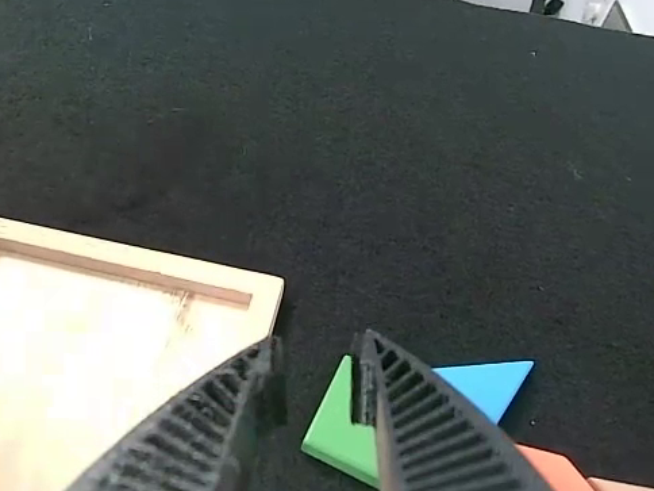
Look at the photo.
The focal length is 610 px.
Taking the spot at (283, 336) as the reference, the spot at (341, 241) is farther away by 35mm.
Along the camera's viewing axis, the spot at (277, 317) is 232mm out.
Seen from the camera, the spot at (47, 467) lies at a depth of 186mm.
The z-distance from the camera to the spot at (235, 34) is 357mm.
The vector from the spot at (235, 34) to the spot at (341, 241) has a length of 165mm.
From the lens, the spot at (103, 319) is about 221mm away.
